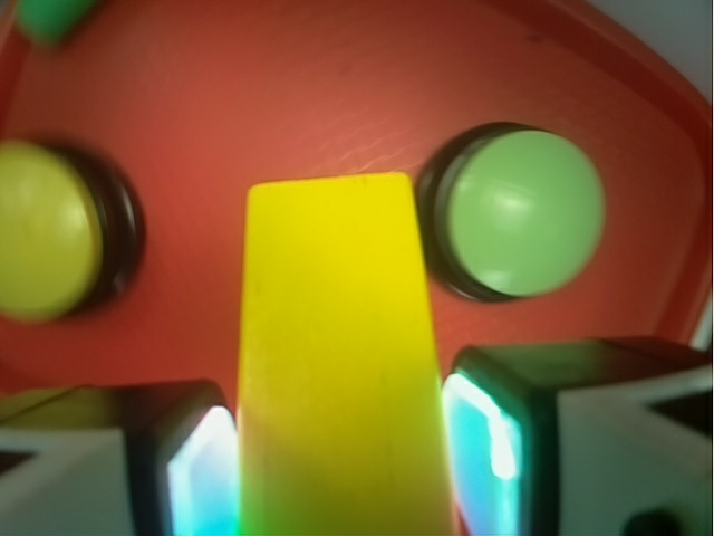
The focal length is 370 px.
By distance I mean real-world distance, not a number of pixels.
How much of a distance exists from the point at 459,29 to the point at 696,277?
18.9cm

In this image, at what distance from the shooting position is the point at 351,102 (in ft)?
0.576

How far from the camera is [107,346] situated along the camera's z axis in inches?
7.36

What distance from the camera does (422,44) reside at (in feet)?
0.567

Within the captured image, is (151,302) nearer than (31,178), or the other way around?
(31,178)

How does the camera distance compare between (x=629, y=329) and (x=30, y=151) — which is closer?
(x=30, y=151)

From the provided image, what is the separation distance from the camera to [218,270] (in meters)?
0.184

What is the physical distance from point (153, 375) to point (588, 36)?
280 mm

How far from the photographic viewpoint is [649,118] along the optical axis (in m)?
0.184

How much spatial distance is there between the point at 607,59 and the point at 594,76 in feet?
0.033

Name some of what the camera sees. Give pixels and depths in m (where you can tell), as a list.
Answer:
- small bright yellow wedge block [335,335]
- smaller pale green button [524,212]: 0.149 m
- green cylinder [50,17]: 0.148 m
- yellow button [39,229]: 0.148 m

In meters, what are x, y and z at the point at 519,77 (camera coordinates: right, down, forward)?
(0.090, -0.098, 0.178)

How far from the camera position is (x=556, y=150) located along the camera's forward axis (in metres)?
0.148

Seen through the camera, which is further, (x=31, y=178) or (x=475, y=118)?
(x=475, y=118)

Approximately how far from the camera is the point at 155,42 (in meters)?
0.166

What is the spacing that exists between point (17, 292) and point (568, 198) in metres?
0.243

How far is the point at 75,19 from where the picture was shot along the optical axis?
0.512 feet

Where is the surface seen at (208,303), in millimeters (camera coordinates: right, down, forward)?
(-67, 15, 187)
